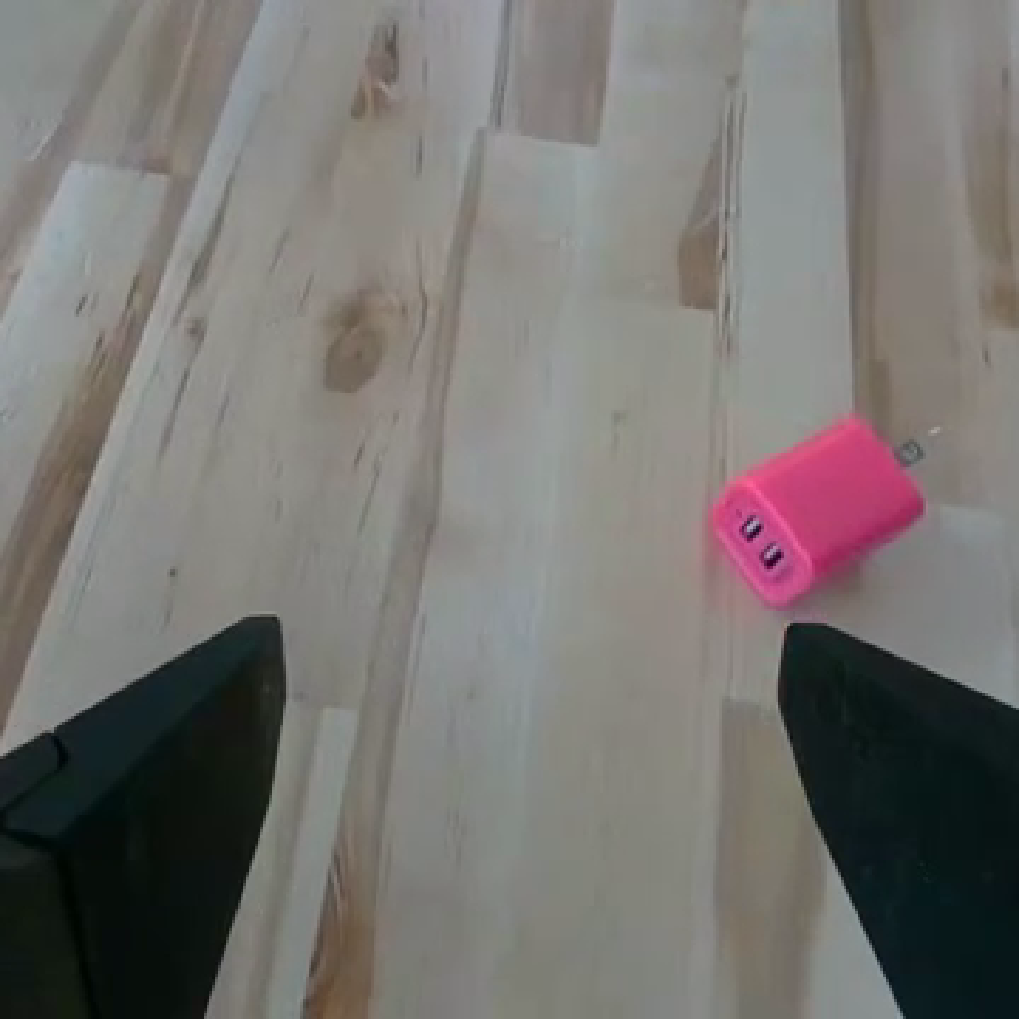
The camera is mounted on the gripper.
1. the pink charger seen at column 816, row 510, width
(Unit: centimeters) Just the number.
3.4
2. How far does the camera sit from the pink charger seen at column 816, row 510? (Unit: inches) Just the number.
9.1
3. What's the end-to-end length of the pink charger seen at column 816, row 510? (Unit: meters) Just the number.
0.050
